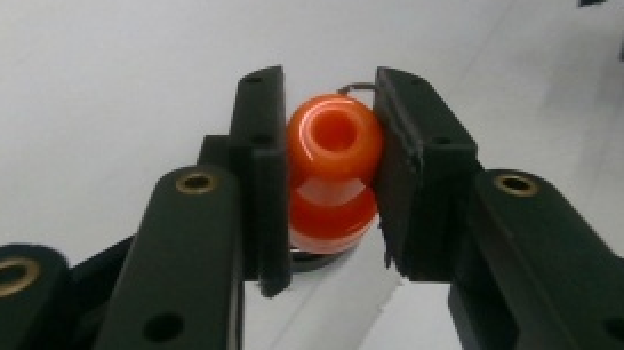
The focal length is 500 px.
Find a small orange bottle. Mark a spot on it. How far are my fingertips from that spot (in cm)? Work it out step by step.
Where the fingertips would meet: at (316, 136), depth: about 10.8 cm
Small orange bottle: at (332, 126), depth: about 10.3 cm
Ahead = object depth - fingertip depth = 10.3 - 10.8 = -0.5 cm
Right of the fingertips: about 0.3 cm
Down from the fingertips: about -0.2 cm
Distance = sqrt(ahead^2 + right^2 + down^2) = sqrt((-0.5)^2 + 0.3^2 + (-0.2)^2) = 0.6 cm
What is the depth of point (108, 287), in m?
0.074
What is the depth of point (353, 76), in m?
0.293
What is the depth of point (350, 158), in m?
0.099
